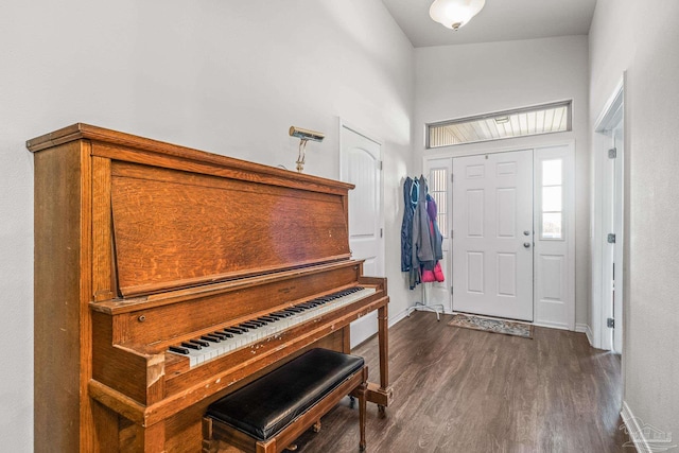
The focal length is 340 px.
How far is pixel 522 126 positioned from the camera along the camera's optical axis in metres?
4.05

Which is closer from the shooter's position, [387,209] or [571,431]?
[571,431]

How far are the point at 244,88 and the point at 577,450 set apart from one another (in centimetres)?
267

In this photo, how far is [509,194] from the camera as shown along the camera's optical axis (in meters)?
4.05

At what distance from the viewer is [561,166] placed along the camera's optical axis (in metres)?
3.78

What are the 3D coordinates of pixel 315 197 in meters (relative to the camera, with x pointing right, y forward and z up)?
(-0.14, 1.99, 0.17)

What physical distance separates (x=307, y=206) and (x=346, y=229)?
0.39 m

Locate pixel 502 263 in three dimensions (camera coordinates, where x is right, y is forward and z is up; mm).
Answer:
(1971, 4105, -449)

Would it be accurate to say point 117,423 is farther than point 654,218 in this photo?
No

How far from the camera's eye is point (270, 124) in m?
2.20

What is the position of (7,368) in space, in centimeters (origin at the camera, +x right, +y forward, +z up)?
(-111, 114, -48)

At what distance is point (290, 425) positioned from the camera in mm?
1271

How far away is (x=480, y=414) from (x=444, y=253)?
8.44 ft

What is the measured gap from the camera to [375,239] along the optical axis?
11.4 ft

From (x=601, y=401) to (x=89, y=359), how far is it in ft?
9.28

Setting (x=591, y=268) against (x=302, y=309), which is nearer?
(x=302, y=309)

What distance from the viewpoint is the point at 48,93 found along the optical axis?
1229 mm

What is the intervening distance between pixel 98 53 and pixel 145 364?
126 cm

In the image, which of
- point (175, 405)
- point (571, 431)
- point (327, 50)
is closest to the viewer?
point (175, 405)

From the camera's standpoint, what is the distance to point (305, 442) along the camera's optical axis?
180 centimetres

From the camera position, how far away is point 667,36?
143cm

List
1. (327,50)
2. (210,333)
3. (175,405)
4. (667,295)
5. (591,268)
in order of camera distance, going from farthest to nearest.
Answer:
(591,268)
(327,50)
(667,295)
(210,333)
(175,405)

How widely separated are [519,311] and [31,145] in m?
4.45
